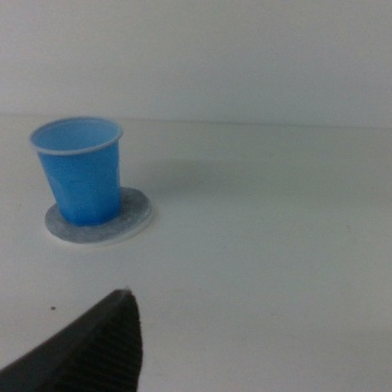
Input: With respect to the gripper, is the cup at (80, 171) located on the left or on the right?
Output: It's left for the cup at (80, 171).
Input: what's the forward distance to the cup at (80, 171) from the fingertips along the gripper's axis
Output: That'd be 26.4 centimeters.
